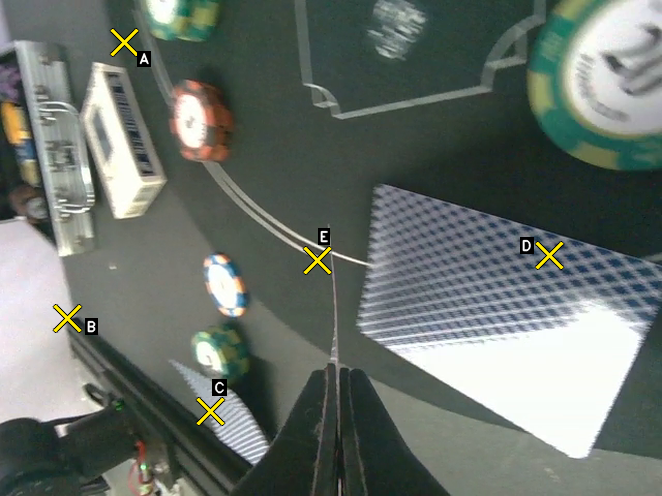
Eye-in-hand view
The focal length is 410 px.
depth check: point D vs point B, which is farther Point B
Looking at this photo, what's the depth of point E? ~181 mm
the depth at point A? ~273 mm
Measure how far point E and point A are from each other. ~218 mm
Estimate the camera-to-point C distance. ~301 mm
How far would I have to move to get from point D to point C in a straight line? ~270 mm
